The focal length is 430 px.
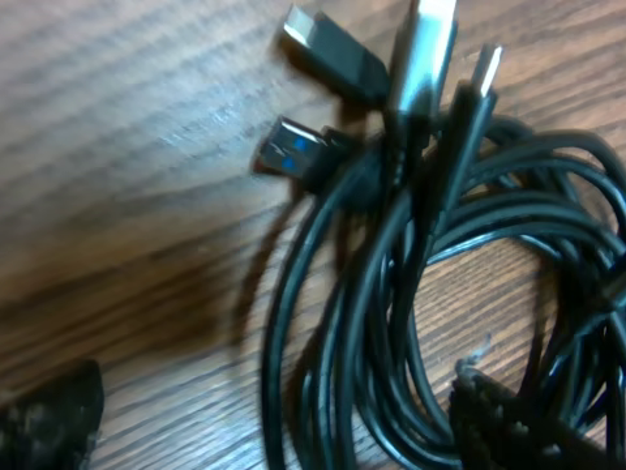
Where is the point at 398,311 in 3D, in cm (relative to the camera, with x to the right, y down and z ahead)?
(2.1, 1.9, 10.6)

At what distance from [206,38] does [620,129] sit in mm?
143

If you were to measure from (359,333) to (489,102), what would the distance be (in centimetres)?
5.2

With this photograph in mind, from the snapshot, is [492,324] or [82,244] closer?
[82,244]

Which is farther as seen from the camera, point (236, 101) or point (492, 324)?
point (492, 324)

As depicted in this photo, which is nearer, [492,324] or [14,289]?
[14,289]

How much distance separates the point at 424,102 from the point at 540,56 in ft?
0.245

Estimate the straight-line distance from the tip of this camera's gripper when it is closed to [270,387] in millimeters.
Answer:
18

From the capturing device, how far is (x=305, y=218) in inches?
4.39

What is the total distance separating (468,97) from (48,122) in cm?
9.3

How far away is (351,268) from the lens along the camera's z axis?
9.8 centimetres

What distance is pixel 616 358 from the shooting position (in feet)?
0.453

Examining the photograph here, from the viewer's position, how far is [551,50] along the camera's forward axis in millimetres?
143

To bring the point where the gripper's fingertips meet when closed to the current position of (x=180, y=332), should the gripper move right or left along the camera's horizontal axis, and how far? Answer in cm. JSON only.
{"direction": "left", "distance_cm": 2.7}

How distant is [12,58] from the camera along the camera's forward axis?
93mm

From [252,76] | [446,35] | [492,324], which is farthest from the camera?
[492,324]

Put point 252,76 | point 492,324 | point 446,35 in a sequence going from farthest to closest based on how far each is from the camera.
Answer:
point 492,324, point 252,76, point 446,35

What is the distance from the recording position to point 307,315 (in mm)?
122

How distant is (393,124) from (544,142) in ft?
0.178

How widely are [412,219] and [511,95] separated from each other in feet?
0.237

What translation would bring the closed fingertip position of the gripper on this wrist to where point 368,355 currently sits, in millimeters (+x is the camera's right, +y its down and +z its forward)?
(22, -3, 13)

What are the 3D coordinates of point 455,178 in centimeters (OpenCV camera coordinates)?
(2.8, -1.1, 8.6)

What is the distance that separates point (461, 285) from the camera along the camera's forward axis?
0.138 m

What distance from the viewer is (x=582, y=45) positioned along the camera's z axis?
14.7 cm

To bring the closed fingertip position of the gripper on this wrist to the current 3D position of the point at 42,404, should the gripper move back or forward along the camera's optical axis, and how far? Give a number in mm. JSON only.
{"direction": "back", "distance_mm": 26}

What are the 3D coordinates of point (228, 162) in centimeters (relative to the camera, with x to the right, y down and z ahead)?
(-2.3, -1.9, 11.2)

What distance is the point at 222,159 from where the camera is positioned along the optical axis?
11.1 cm
